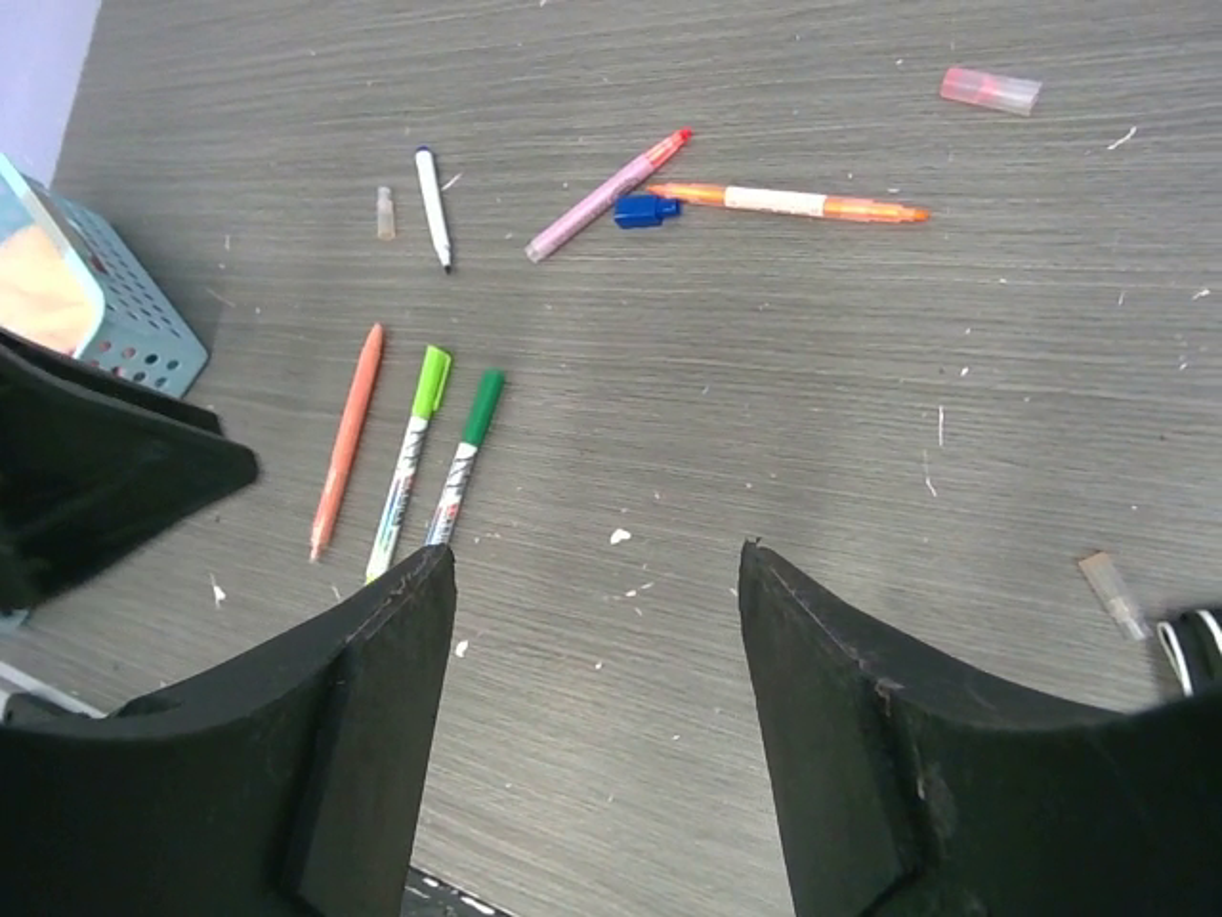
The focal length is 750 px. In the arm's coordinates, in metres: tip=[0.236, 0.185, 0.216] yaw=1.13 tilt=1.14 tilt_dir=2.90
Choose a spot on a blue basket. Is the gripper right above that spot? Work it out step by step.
Blue basket: pixel (142, 342)
Spot straight below the gripper: (784, 600)
Error right in the image ~ -0.377 m
Error up in the image ~ 0.165 m
Image right, in the arm's axes = (cos(yaw), sin(yaw)) = (cos(1.13), sin(1.13)) = (0.427, 0.904)
Image up, in the arm's axes = (-sin(yaw), cos(yaw)) = (-0.904, 0.427)
Move = error right * image right + error up * image up = -0.377 * (0.427, 0.904) + 0.165 * (-0.904, 0.427) = (-0.310, -0.270) m
Target = tip + move = (0.236, 0.185) + (-0.310, -0.270) = (-0.074, -0.085) m
Distance to move = sqrt((-0.310)**2 + (-0.270)**2) = 0.411 m
Lined up (within 0.02 m)? 0.411 >= 0.02, so no
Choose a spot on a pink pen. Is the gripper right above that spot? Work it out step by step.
Pink pen: pixel (646, 163)
Spot straight below the gripper: (784, 600)
Error right in the image ~ -0.054 m
Error up in the image ~ 0.222 m
Image right, in the arm's axes = (cos(yaw), sin(yaw)) = (cos(1.13), sin(1.13)) = (0.427, 0.904)
Image up, in the arm's axes = (-sin(yaw), cos(yaw)) = (-0.904, 0.427)
Move = error right * image right + error up * image up = -0.054 * (0.427, 0.904) + 0.222 * (-0.904, 0.427) = (-0.224, 0.046) m
Target = tip + move = (0.236, 0.185) + (-0.224, 0.046) = (0.012, 0.231) m
Distance to move = sqrt((-0.224)**2 + 0.046**2) = 0.229 m
Lined up (within 0.02 m)? 0.229 >= 0.02, so no
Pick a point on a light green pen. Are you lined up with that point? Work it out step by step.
Light green pen: pixel (434, 371)
Spot straight below the gripper: (784, 600)
Error right in the image ~ -0.184 m
Error up in the image ~ 0.130 m
Image right, in the arm's axes = (cos(yaw), sin(yaw)) = (cos(1.13), sin(1.13)) = (0.427, 0.904)
Image up, in the arm's axes = (-sin(yaw), cos(yaw)) = (-0.904, 0.427)
Move = error right * image right + error up * image up = -0.184 * (0.427, 0.904) + 0.130 * (-0.904, 0.427) = (-0.196, -0.111) m
Target = tip + move = (0.236, 0.185) + (-0.196, -0.111) = (0.040, 0.074) m
Distance to move = sqrt((-0.196)**2 + (-0.111)**2) = 0.225 m
Lined up (within 0.02 m)? 0.225 >= 0.02, so no
